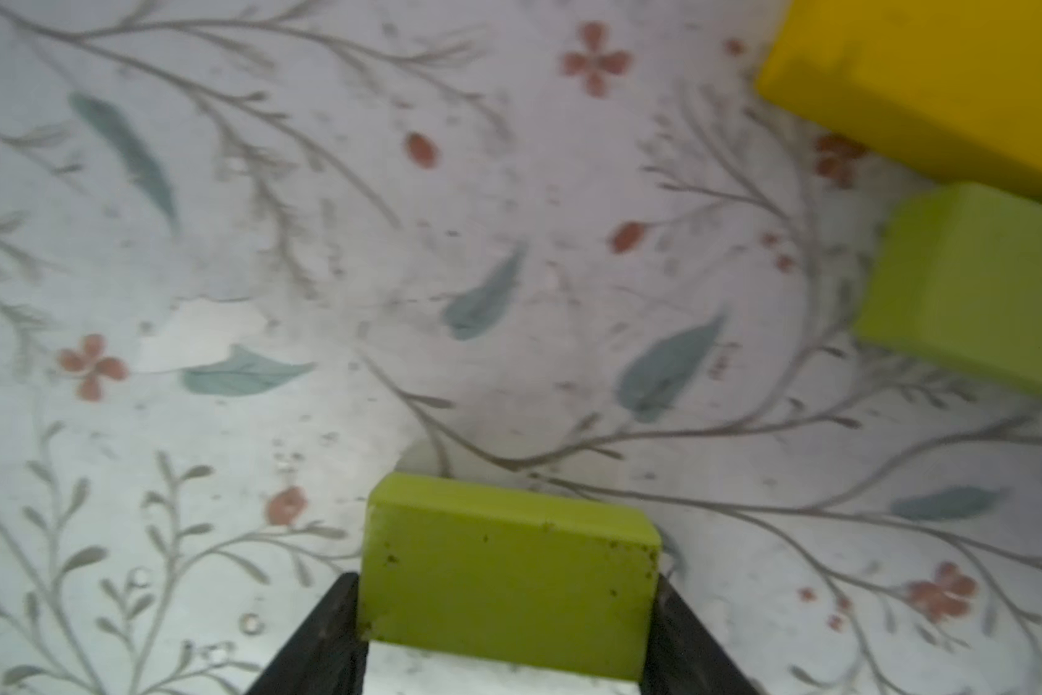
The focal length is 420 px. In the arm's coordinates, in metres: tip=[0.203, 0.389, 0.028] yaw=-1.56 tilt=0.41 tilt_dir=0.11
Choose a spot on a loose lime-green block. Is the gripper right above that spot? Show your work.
Loose lime-green block: at (510, 577)
Going straight down, the gripper lands at: (503, 600)
Offset right in the picture ≈ 0.001 m
Offset up in the picture ≈ 0.011 m
Picture right, in the arm's axes = (cos(yaw), sin(yaw)) = (cos(-1.56), sin(-1.56)) = (0.011, -1.000)
Picture up, in the arm's axes = (-sin(yaw), cos(yaw)) = (1.000, 0.011)
Move = offset right · picture right + offset up · picture up = 0.001 · (0.011, -1.000) + 0.011 · (1.000, 0.011) = (0.011, -0.001) m
Target = tip + move = (0.203, 0.389) + (0.011, -0.001) = (0.214, 0.388) m
Distance to move = √(0.011² + (-0.001)²) = 0.011 m
Lined up (within 0.02 m)? 0.011 < 0.02, so yes
